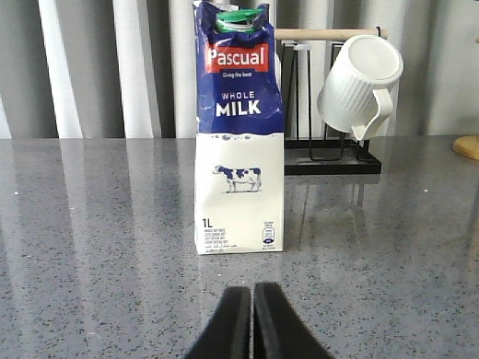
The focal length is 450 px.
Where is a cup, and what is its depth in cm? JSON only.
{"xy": [355, 101], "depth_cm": 53.7}
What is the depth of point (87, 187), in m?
0.53
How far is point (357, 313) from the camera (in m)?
0.32
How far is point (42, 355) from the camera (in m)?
0.28
